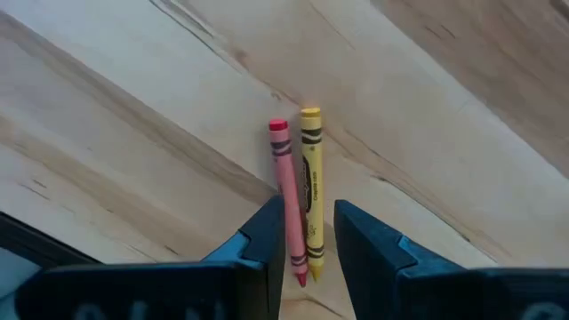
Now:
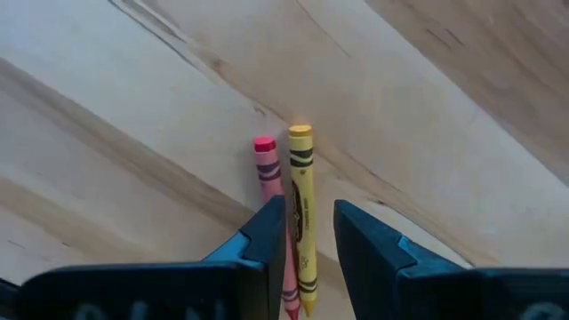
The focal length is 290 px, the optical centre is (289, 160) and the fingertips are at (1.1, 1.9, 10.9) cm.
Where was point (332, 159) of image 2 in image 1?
[338, 138]
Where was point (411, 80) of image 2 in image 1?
[409, 71]
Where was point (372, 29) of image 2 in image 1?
[376, 26]
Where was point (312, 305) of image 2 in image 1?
[319, 270]
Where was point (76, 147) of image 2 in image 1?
[119, 125]
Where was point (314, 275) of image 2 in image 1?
[321, 242]
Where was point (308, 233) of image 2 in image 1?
[316, 203]
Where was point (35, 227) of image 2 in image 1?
[84, 195]
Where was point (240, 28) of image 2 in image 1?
[261, 25]
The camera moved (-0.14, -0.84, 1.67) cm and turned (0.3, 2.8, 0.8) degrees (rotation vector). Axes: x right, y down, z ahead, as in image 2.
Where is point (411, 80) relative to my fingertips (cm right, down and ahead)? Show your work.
Match in image 1: (409, 71)
Lens distortion: small
Without the rotation = (409, 71) rotated by (-0.3, -2.8, -0.8) degrees = (391, 73)
Shift in x = 391 − 411 = -20 px
Pixels from centre = 391 − 289 = 102 px
Depth = (focal length × move right − pixels from centre × move ahead) / shift = (290 × (-0.14) − 102 × 1.67) / (-20) = (-40.6 − 170.34) / (-20) = -210.94 / (-20) = 10.5 cm
Right of the camera = (x − centre x) × depth / focal length = (411 − 289) × 10.5 / 290 = 4.4 cm
Down from the camera = (y − centre y) × depth / focal length = (80 − 160) × 10.5 / 290 = -2.9 cm
Offset = (right, down, depth) − fingertips = (4.4, -2.9, 10.5) − (1.1, 1.9, 10.9) = (3.3, -4.8, -0.4) cm
Would the fingertips close on that exact spot? no
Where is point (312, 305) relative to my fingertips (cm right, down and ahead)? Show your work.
Match in image 1: (319, 270)
Lens distortion: small
Without the rotation = (319, 270) rotated by (-0.3, -2.8, -0.8) degrees = (306, 271)
Shift in y = 271 − 305 = -34 px
Pixels from centre = 271 − 160 = 111 px
Depth = (focal length × move down − pixels from centre × move ahead) / shift = (290 × (-0.84) − 111 × 1.67) / (-34) = (-243.6 − 185.37) / (-34) = -428.97 / (-34) = 12.6 cm
Right of the camera = (x − centre x) × depth / focal length = (312 − 289) × 12.6 / 290 = 1.0 cm
Down from the camera = (y − centre y) × depth / focal length = (305 − 160) × 12.6 / 290 = 6.3 cm
Offset = (right, down, depth) − fingertips = (1.0, 6.3, 12.6) − (1.1, 1.9, 10.9) = (-0.1, 4.4, 1.7) cm
Would the fingertips close on that exact spot? no
